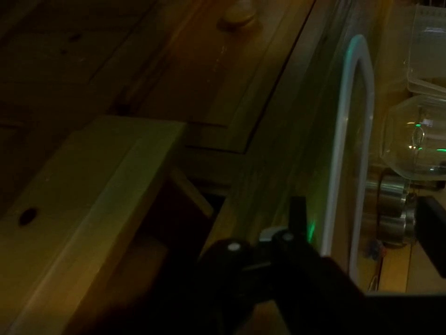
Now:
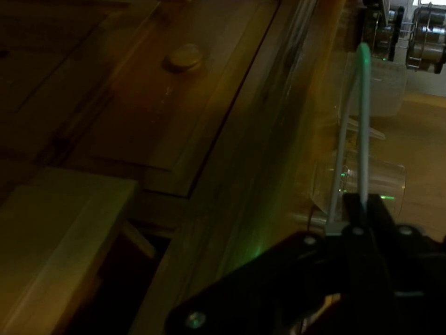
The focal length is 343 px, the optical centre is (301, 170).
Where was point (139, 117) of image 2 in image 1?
[195, 77]
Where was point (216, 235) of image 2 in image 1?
[273, 183]
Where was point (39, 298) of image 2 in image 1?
[85, 238]
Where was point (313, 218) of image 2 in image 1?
[384, 184]
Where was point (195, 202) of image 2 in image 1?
[251, 156]
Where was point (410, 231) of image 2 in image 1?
on the gripper
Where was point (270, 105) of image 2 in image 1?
[330, 46]
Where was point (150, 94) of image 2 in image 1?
[205, 55]
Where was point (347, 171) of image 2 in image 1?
[423, 121]
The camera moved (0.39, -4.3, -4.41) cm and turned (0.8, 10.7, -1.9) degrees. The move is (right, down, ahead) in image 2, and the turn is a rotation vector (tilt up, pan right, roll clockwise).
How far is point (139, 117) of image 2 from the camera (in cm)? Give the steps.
In image 1: (195, 77)
Lens distortion: small
With the camera's turn undone = (195, 77) rotated by (-0.8, -10.7, 1.9) degrees = (124, 70)
Disparity in y = 70 − 117 = -47 px
Pixels from centre = 70 − 170 = -100 px
Depth = (focal length × move down − pixels from centre × move ahead) / disparity = (343 × (-4.3) − (-100) × (-4.41)) / (-47) = (-1474.9 − 441) / (-47) = -1915.9 / (-47) = 40.8 cm
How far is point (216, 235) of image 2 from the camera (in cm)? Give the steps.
In image 1: (273, 183)
Lens distortion: small
With the camera's turn undone = (273, 183) rotated by (-0.8, -10.7, 1.9) degrees = (206, 186)
Disparity in y = 186 − 235 = -49 px
Pixels from centre = 186 − 170 = 16 px
Depth = (focal length × move down − pixels from centre × move ahead) / disparity = (343 × (-4.3) − 16 × (-4.41)) / (-49) = (-1474.9 − (-70.56)) / (-49) = -1404.34 / (-49) = 28.7 cm
